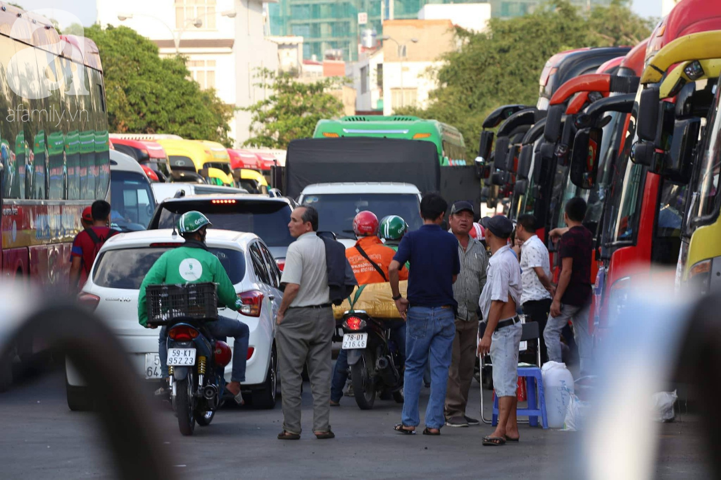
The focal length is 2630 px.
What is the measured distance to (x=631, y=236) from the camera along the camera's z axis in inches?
843

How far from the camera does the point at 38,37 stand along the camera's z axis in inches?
1161

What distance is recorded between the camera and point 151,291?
18.0 m

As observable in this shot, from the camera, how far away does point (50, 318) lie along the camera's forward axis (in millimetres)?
3098

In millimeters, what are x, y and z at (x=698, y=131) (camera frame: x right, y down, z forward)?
(2431, -781, 18922)

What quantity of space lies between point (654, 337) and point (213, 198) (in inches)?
962

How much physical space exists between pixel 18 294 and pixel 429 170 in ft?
131

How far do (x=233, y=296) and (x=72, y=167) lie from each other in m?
14.4

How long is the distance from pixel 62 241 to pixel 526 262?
7860 millimetres

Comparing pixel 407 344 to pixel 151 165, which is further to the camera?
pixel 151 165

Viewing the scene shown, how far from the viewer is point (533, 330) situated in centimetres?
1919

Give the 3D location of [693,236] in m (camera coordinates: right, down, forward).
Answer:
(2.15, -0.02, 17.00)

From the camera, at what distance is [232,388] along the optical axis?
747 inches

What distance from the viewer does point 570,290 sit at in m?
24.1

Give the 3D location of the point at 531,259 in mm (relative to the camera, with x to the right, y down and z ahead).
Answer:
(1584, 178, 24344)

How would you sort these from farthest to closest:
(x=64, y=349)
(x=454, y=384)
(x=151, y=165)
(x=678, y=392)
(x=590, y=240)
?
(x=151, y=165) > (x=590, y=240) > (x=454, y=384) > (x=678, y=392) > (x=64, y=349)

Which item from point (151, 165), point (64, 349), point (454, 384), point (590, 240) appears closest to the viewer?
point (64, 349)

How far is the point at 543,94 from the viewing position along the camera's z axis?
43.5 m

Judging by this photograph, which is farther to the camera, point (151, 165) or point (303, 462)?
point (151, 165)

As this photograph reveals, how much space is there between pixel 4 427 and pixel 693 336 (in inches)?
66.5

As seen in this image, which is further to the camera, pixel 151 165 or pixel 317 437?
pixel 151 165

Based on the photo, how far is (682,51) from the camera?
61.0ft

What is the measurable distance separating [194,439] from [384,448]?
1.49 meters
